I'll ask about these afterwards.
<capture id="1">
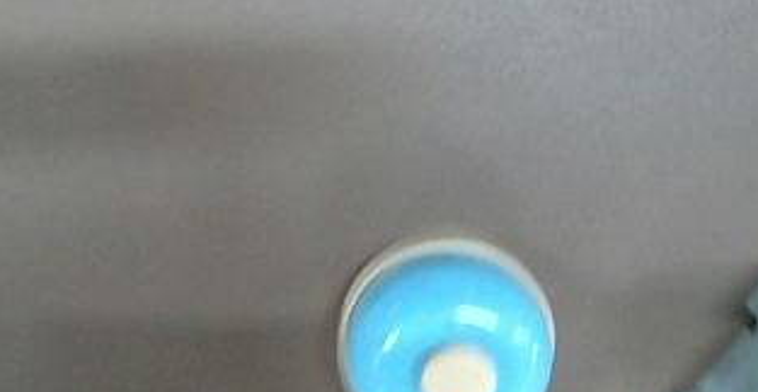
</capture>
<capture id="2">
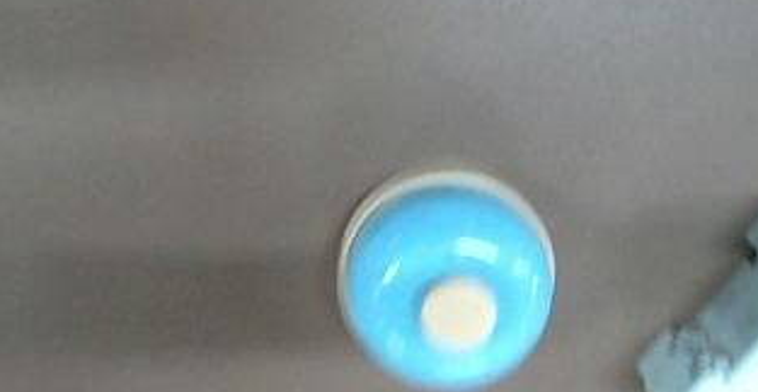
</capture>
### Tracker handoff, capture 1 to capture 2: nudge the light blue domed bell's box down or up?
Up.

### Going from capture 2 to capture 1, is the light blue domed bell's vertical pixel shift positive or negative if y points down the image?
Positive.

